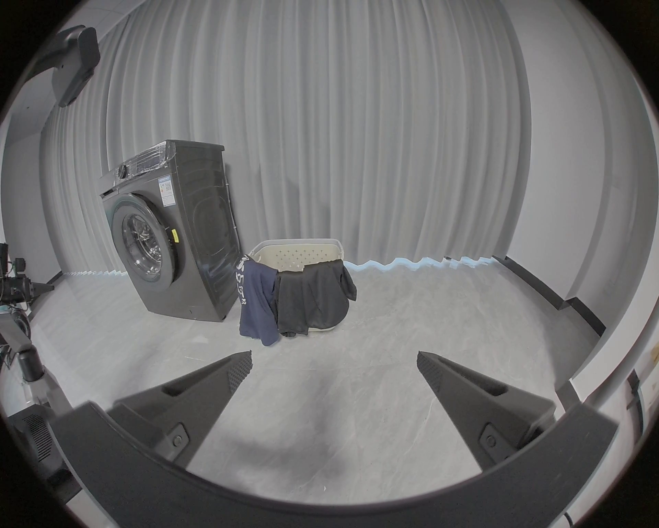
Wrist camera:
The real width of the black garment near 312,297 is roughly 31 cm.
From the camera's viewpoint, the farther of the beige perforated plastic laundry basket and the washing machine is the beige perforated plastic laundry basket.
